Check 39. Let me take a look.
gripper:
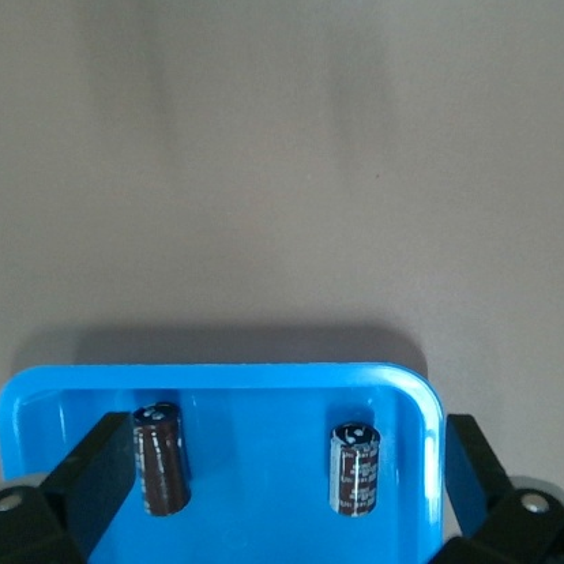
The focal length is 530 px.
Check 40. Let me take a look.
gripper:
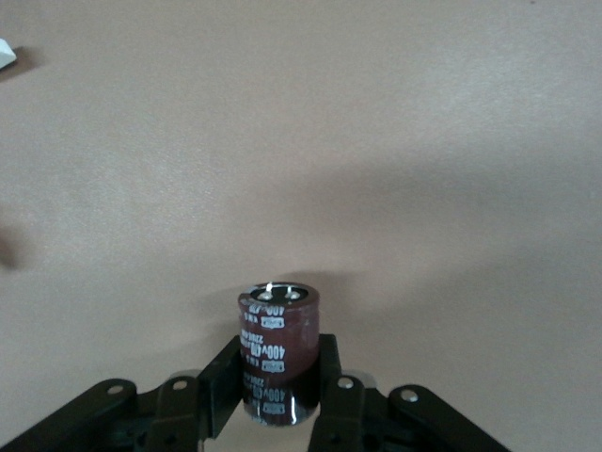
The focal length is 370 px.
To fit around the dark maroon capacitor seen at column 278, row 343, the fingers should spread 2.7 cm.
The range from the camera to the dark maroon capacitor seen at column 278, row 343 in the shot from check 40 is 12.1 cm.
